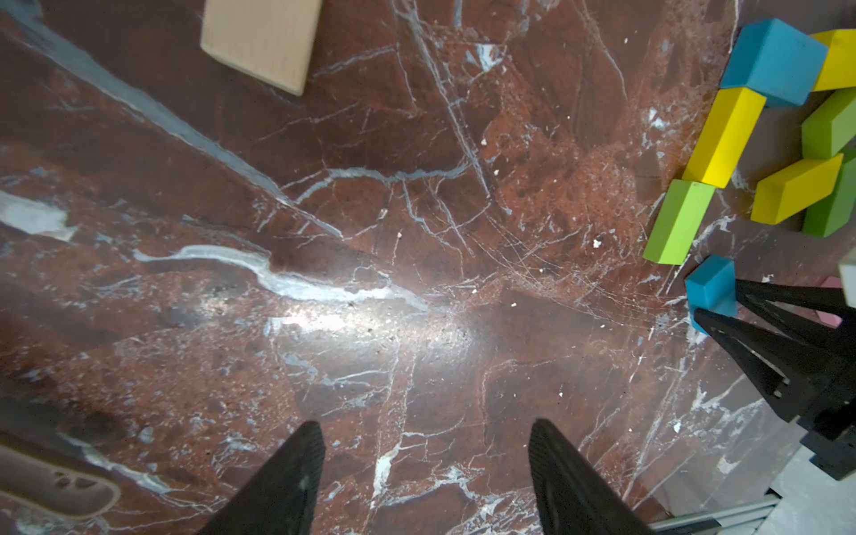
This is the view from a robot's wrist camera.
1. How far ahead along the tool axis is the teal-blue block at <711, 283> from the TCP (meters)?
0.131 m
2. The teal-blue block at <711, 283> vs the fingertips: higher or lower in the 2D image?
Higher
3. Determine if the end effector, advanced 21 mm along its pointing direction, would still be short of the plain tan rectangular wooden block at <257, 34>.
Yes
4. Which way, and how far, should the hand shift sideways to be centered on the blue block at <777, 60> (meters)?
Right: 0.196 m
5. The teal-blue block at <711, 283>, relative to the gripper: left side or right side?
Right
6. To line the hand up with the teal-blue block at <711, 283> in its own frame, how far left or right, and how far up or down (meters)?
Right: 0.213 m, then down: 0.023 m
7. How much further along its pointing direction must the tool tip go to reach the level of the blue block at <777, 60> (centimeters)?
13.6 cm
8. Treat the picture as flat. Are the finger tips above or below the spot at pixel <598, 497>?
Above
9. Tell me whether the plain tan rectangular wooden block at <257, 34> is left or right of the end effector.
Left
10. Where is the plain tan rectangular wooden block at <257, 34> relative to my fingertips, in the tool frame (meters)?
Left: 0.053 m, then up: 0.106 m, then forward: 0.051 m
